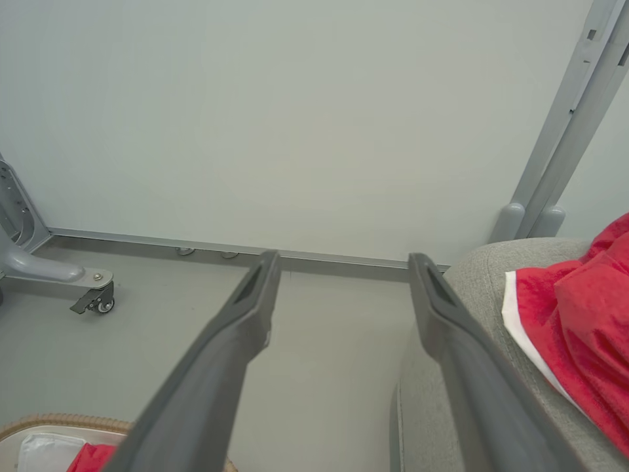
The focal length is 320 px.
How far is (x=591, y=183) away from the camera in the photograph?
494mm

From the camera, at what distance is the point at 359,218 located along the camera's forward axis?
0.60m

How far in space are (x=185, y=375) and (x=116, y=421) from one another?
37.3 centimetres

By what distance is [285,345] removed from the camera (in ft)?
1.91

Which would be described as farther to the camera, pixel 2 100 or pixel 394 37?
pixel 2 100

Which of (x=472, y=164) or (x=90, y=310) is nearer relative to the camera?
(x=472, y=164)

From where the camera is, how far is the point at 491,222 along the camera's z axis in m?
0.57

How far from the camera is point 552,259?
0.866 feet

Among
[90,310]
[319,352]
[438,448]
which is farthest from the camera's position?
[90,310]

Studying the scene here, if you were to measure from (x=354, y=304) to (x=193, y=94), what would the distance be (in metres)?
0.48

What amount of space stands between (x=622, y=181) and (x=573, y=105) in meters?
0.17

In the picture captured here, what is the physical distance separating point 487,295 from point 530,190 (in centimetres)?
36.3

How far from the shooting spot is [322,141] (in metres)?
0.52

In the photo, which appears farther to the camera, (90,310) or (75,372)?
(90,310)

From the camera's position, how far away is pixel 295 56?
452 mm

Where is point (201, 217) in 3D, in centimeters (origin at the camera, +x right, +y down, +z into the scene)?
(-22.4, -3.6, 65.2)

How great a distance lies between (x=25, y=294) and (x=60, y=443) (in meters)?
0.48

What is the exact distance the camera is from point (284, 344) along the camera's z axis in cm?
58.4

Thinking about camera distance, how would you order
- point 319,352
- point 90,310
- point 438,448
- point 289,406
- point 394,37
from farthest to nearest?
point 90,310 > point 319,352 > point 289,406 > point 394,37 > point 438,448

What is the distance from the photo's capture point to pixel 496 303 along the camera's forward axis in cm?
25.0

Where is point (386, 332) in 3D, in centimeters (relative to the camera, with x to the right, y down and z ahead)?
(13.8, 18.4, 60.3)

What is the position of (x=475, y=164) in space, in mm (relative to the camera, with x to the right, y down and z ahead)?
(262, -117, 506)

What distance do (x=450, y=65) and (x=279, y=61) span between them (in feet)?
0.79
